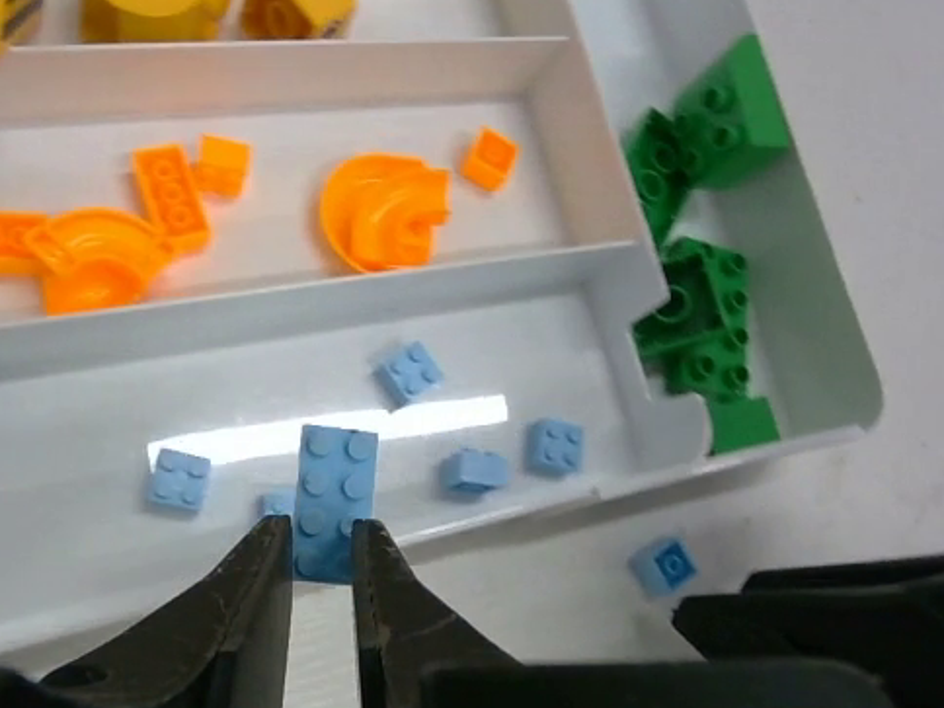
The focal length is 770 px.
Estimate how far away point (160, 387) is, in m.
0.23
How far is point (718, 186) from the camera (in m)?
0.30
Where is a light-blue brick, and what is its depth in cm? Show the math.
Position in the image: (332, 480)
Edge pixels: (326, 583), (341, 429)
Size in pixels = sqrt((341 - 326)^2 + (583 - 429)^2) = 155 px
Actual size: about 3.1 cm
Distance = focal length * actual size / size in pixels = 770 * 3.1 / 155 = 15.4 cm
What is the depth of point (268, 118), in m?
0.26
